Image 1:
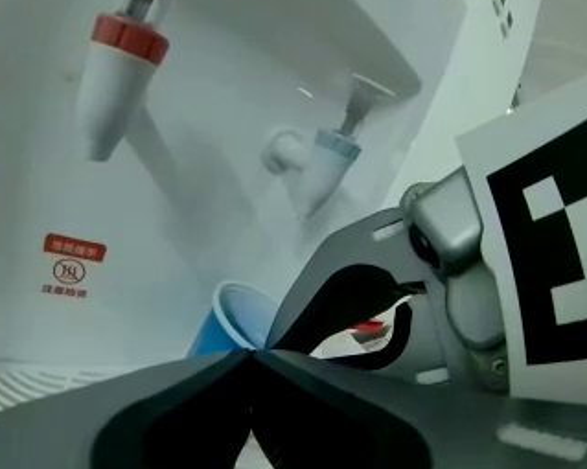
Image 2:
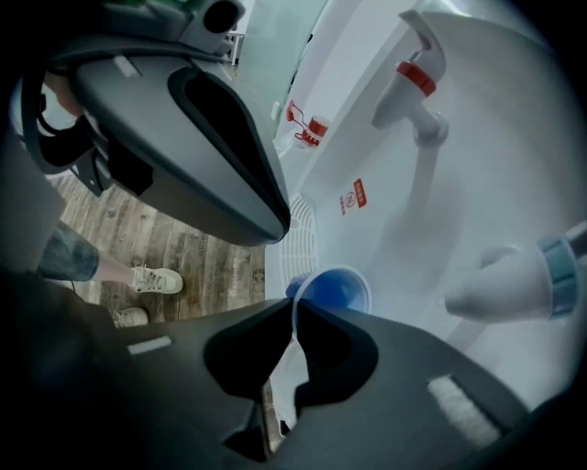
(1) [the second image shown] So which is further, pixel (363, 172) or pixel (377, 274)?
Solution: Pixel (363, 172)
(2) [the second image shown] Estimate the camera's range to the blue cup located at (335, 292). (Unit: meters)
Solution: ~0.136 m
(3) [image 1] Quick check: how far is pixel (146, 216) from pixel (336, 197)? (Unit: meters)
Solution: ~0.135 m
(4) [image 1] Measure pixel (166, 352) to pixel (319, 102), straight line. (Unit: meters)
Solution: ~0.215 m
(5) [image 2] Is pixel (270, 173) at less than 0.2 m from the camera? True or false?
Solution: True
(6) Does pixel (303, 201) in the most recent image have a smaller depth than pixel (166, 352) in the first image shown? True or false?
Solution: False
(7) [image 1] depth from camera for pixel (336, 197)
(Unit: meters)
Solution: ~0.210 m
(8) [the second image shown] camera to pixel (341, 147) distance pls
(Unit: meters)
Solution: ~0.146 m
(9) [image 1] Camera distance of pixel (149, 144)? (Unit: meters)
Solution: ~0.121 m
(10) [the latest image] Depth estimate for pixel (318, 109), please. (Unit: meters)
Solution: ~0.428 m
